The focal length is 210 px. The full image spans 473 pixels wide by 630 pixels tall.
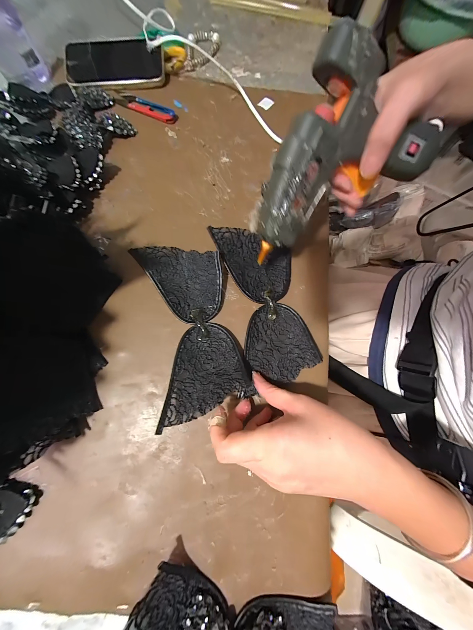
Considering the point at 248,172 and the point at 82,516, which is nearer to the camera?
the point at 82,516

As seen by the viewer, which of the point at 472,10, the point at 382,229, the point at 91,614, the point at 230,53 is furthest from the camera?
the point at 382,229

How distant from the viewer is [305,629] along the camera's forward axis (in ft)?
0.612

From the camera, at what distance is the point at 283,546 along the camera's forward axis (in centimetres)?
20.5

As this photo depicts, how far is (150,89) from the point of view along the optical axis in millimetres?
349

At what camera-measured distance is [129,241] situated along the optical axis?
28.6 centimetres

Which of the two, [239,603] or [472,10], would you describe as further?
[472,10]

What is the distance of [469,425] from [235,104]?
552 millimetres

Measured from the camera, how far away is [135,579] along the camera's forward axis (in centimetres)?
19.5

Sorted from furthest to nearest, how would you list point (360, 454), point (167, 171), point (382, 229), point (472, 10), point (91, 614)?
1. point (382, 229)
2. point (472, 10)
3. point (167, 171)
4. point (91, 614)
5. point (360, 454)

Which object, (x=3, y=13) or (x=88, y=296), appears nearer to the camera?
(x=88, y=296)

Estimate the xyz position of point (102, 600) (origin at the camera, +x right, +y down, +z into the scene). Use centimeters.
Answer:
(-12.0, 25.6, 19.2)

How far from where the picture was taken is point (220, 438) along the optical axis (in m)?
0.173

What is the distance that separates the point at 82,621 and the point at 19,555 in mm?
82

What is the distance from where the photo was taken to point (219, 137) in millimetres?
333

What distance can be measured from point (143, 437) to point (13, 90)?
1.689 feet

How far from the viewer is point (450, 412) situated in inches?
9.87

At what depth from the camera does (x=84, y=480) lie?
0.706 ft

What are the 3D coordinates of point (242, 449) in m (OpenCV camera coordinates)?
(0.005, 0.104, 0.166)

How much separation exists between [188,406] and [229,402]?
0.151ft

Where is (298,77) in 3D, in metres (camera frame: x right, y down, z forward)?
(0.108, -0.418, 0.375)

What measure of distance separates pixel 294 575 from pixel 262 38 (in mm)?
791

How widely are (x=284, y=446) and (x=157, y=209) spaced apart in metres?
0.320
